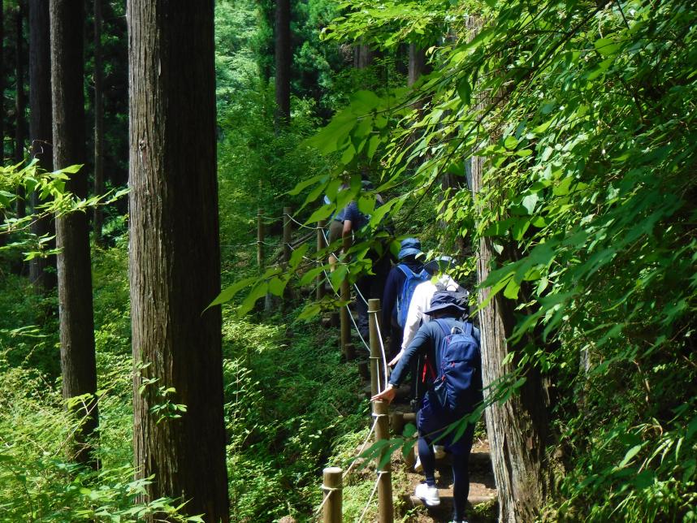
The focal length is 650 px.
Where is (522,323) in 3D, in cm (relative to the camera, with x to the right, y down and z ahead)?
(41, 15, 151)

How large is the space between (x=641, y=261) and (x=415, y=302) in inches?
169

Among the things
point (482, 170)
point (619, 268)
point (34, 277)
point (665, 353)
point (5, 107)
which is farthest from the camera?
point (5, 107)

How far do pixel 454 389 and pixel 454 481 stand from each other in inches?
32.8

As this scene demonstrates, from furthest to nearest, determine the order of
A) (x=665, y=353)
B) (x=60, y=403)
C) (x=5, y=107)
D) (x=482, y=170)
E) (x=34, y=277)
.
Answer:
(x=5, y=107), (x=34, y=277), (x=60, y=403), (x=482, y=170), (x=665, y=353)

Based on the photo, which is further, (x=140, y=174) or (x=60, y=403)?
(x=60, y=403)

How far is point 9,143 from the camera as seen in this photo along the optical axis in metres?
26.1

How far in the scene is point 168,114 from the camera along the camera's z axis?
361cm

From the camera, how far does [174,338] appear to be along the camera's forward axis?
12.0 feet

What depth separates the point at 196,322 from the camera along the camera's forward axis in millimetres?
3699

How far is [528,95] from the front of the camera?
284 cm

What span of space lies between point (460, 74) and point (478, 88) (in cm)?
51

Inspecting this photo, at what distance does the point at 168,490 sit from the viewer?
12.0 feet

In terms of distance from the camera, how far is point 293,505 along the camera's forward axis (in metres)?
6.91

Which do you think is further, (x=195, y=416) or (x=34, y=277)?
(x=34, y=277)

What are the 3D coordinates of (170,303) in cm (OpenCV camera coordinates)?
(-100, 24, 364)

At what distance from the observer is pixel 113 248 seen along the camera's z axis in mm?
13938

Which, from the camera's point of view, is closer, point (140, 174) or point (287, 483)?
point (140, 174)

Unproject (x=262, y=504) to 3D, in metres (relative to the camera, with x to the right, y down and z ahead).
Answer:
(-0.90, 2.56, 6.79)

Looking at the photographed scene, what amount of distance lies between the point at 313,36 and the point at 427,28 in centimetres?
1961

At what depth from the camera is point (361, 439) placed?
711 cm

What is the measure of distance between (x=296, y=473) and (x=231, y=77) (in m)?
25.8

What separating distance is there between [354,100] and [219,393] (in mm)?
2701
